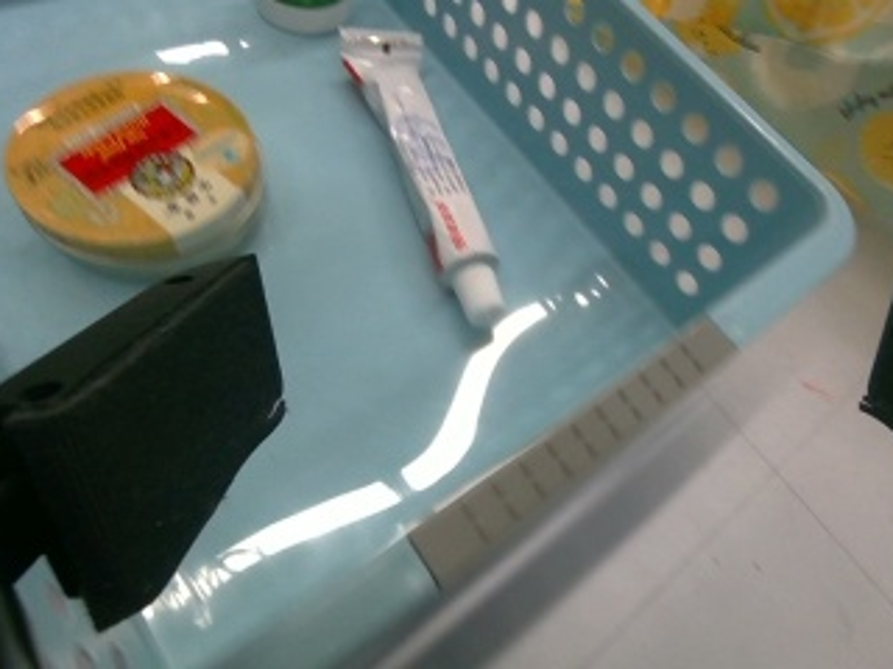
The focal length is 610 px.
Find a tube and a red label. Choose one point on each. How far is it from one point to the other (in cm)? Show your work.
Tube: pixel (383, 51), depth ≈ 25.0 cm
Red label: pixel (152, 132), depth ≈ 19.0 cm
Offset across the image ≈ 7.9 cm
Depth offset = 25.0 - 19.0 = 6.0 cm
Total distance = sqrt(offset across the image^2 + depth offset^2) = sqrt(7.9^2 + 6.0^2) = 9.9 cm
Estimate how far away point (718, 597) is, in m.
0.19
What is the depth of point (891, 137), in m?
0.23
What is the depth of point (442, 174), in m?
0.22
